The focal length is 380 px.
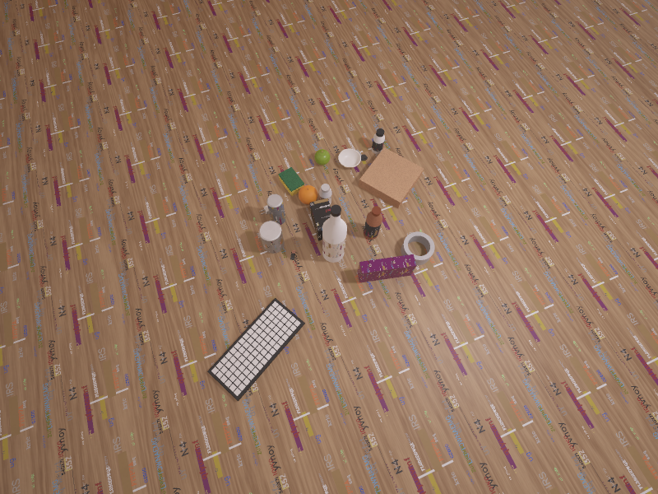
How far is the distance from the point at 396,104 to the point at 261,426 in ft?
4.340

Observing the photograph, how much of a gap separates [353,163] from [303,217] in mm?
303

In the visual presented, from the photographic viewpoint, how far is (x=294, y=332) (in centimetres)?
120.8

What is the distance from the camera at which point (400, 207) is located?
1.415 meters

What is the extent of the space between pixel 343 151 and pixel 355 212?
0.259 m

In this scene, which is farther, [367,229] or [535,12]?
[535,12]

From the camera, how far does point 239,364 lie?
1.163 m

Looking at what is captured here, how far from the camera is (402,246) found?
51.85 inches

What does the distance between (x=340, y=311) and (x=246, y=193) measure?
1.870 feet

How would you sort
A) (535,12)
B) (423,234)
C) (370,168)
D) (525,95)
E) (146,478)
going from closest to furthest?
(146,478)
(423,234)
(370,168)
(525,95)
(535,12)

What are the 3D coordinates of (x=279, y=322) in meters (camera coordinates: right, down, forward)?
(-0.158, 0.240, 1.217)

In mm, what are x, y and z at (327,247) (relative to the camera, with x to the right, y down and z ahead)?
(-4, 1, 1221)

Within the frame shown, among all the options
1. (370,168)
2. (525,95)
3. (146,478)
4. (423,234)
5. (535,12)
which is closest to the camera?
(146,478)

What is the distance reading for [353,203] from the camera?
1420 mm

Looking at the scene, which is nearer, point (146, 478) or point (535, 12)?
point (146, 478)

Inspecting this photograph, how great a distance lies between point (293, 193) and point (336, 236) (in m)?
0.356

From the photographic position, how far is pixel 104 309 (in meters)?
1.244

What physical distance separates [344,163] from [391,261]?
477 mm

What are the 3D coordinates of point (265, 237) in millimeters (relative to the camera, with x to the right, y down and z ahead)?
(-206, -31, 1236)

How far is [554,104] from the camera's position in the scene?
1.636 meters

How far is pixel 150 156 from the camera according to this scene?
4.905 ft

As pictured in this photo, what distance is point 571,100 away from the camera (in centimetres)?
164.7

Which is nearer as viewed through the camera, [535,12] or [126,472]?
[126,472]
